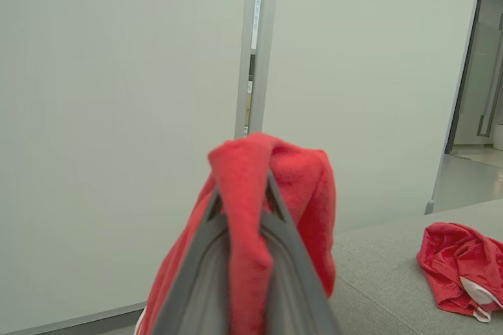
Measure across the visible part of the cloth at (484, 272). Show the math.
Physical size ≈ 12.0 cm
Edge pixels: (472, 314), (495, 240)
Size in the image = √((495 - 472)² + (314 - 240)²) = 77 px
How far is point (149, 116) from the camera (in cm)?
72.5
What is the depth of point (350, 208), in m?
1.133
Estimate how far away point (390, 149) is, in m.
1.169
